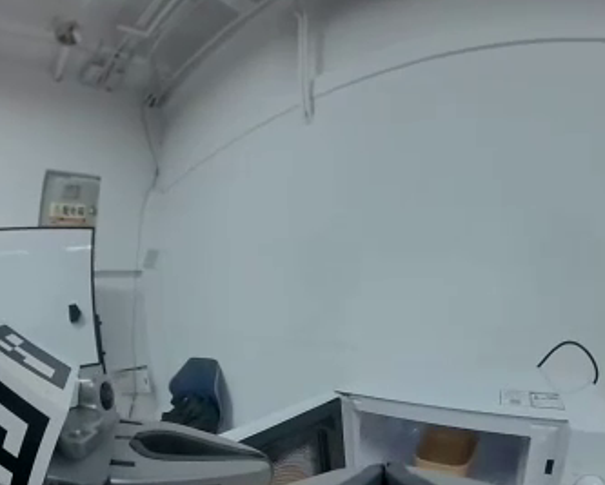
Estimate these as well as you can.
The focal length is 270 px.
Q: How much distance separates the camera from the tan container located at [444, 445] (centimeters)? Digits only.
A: 36.9
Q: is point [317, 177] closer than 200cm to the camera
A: Yes
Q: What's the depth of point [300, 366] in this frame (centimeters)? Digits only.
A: 113.6
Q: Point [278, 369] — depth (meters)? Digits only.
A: 1.222
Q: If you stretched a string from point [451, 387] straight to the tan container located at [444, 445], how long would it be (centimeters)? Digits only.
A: 16.6
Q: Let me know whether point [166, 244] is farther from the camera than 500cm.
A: No
